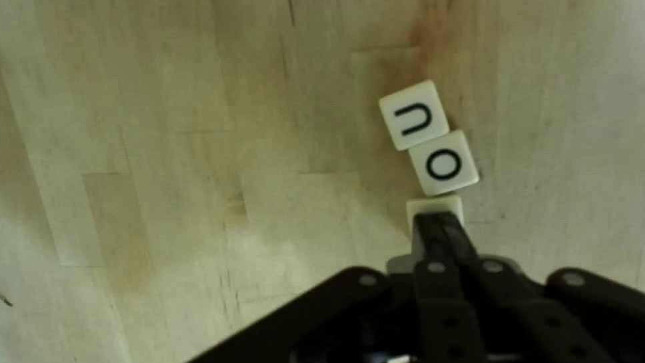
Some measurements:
* **closer to camera (the half-hid tile at (433,203) vs the spot at (244,296)):** the half-hid tile at (433,203)
* **camera depth of the table at (114,123):** 19.3 centimeters
* **camera depth of the spot at (66,302):** 22.9 centimeters
* **the spot at (11,234) z-depth:** 22.5 centimeters
